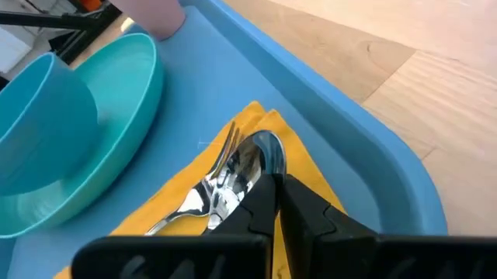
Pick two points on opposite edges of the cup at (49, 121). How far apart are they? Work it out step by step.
Physical span ≈ 12.9 cm
Edge pixels: (49, 53), (49, 184)
Apparent span = 184 - 53 = 131 px
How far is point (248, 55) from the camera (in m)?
0.219
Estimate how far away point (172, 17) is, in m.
0.321
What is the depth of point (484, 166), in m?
0.110
